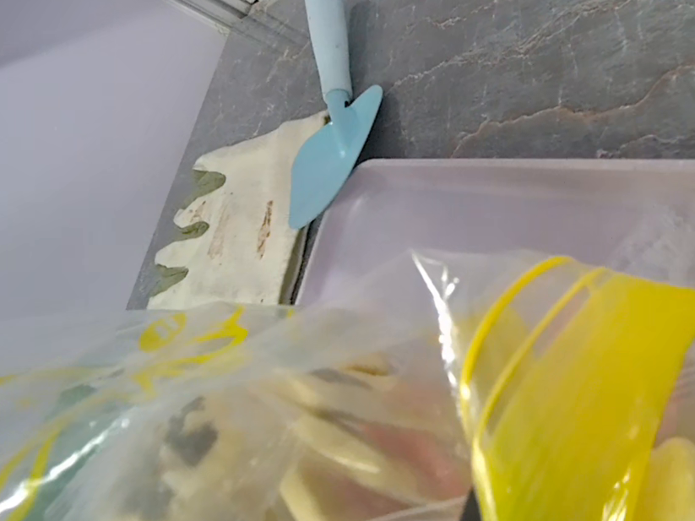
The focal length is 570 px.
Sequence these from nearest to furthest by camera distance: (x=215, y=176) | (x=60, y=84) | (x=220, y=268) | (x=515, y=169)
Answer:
(x=515, y=169)
(x=220, y=268)
(x=215, y=176)
(x=60, y=84)

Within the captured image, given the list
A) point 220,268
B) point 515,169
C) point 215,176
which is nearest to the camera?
point 515,169

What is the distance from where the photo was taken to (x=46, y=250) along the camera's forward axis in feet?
2.255

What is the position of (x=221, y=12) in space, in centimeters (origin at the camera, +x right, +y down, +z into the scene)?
(-13.7, -27.0, 69.1)

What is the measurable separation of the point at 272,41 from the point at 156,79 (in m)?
0.223

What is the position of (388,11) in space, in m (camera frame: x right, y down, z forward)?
(0.027, -0.144, 0.344)

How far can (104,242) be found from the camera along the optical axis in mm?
703

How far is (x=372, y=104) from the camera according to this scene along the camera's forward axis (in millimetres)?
315

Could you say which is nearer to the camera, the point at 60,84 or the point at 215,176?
the point at 215,176

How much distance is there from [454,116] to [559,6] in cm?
6.7

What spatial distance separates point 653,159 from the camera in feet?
0.518

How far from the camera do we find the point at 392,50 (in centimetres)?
32.7

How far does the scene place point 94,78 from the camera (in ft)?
2.231

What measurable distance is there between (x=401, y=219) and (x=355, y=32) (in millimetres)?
171

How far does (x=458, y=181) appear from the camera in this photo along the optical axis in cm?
23.1

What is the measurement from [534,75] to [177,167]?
0.568m

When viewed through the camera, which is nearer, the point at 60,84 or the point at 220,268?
the point at 220,268

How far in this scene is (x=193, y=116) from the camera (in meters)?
0.721

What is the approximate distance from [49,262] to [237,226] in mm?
336

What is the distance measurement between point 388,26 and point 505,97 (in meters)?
0.137

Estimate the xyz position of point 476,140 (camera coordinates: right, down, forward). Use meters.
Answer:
(0.056, -0.049, 0.237)

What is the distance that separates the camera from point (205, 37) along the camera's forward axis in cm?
70.9

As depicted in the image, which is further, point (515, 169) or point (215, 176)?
point (215, 176)
